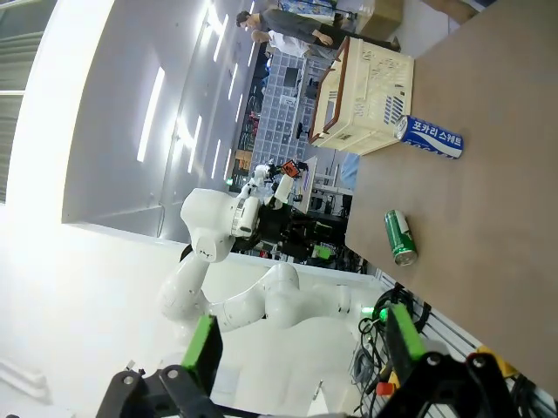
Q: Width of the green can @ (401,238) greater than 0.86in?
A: Yes
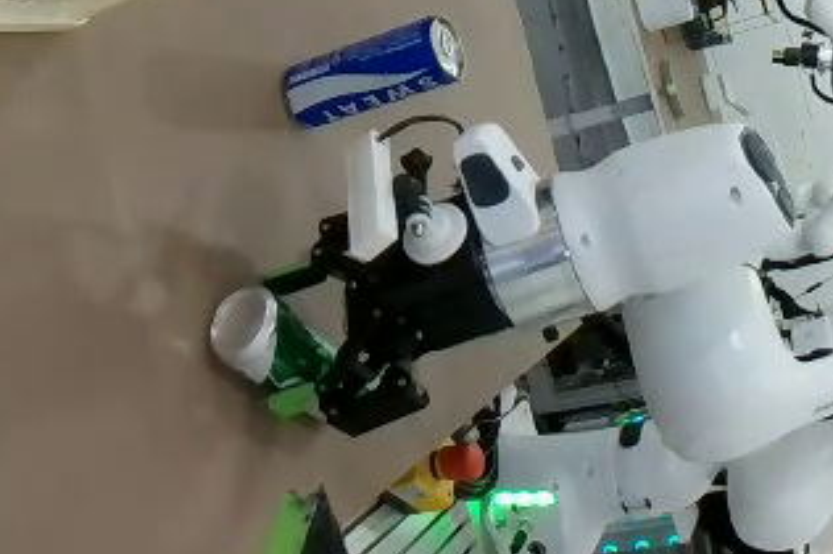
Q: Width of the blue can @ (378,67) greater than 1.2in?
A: Yes
